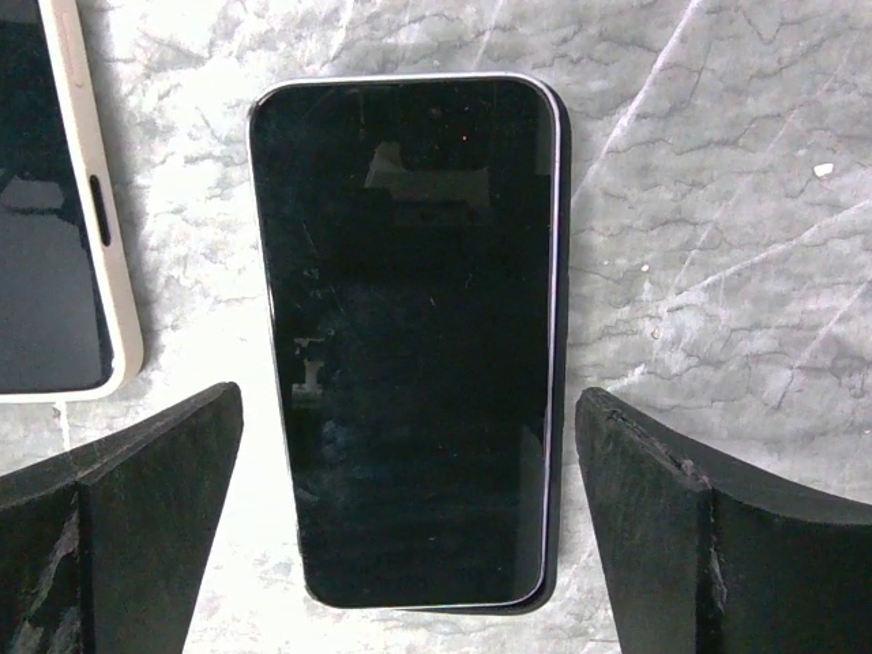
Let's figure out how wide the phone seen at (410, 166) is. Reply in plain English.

Just about 7.6 cm.

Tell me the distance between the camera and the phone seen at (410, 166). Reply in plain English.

Around 13.8 cm.

